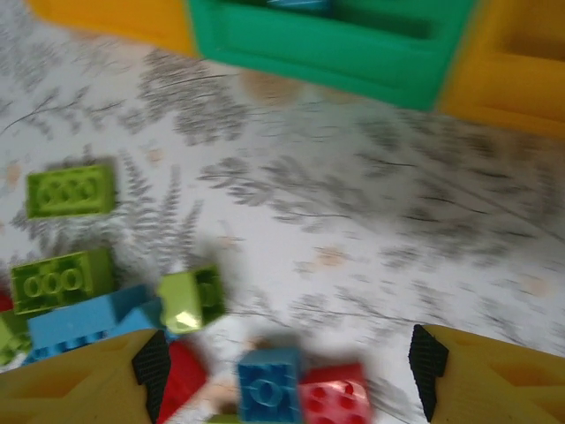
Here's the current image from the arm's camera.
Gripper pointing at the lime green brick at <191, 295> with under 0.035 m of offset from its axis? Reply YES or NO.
NO.
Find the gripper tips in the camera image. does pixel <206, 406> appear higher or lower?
Lower.
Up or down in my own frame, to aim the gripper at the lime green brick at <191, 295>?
down
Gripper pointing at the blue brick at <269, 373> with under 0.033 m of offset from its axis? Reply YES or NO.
NO.
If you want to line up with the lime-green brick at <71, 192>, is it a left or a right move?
left
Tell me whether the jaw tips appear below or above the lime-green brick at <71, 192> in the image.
Below.
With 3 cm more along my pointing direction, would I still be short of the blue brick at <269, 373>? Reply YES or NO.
YES.
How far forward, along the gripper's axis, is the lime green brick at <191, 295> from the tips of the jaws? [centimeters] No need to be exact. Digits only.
7
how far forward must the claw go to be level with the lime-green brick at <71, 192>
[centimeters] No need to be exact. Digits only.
14
